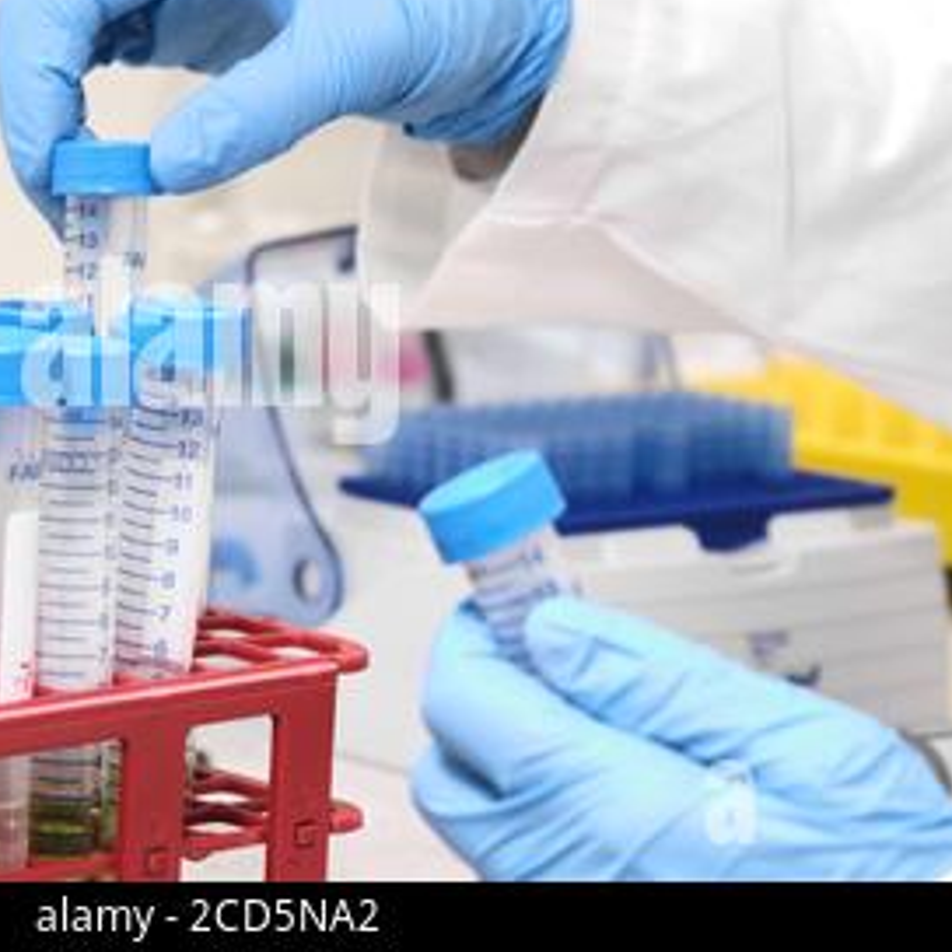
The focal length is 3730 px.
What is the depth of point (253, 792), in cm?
69.7
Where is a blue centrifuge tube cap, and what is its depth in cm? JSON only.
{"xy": [491, 509], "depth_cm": 78.7}
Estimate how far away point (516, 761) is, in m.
0.86
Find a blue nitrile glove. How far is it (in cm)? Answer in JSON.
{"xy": [285, 15], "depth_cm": 89.3}
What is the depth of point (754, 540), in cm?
105.3
